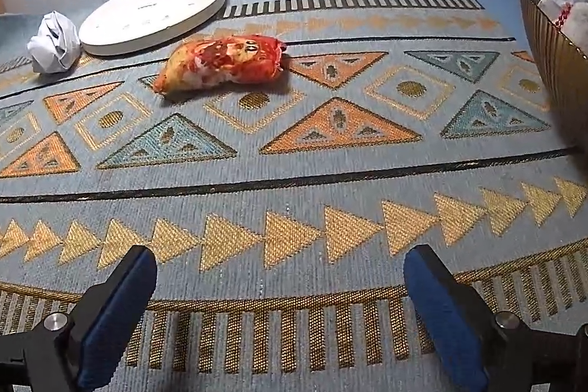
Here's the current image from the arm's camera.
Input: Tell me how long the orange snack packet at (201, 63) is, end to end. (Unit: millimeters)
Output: 76 millimetres
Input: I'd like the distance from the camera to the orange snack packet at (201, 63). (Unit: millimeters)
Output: 204 millimetres
